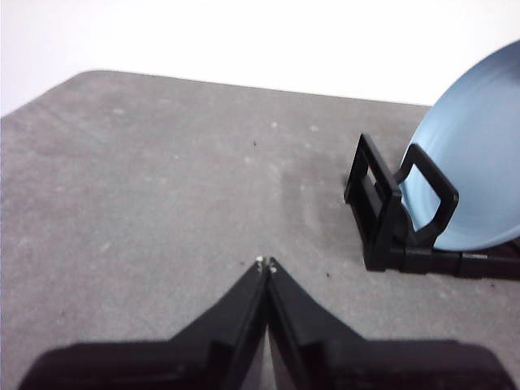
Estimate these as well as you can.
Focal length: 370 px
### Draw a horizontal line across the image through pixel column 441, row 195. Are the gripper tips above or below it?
below

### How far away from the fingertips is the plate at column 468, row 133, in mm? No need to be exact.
332 millimeters

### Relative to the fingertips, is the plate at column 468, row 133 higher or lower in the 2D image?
higher

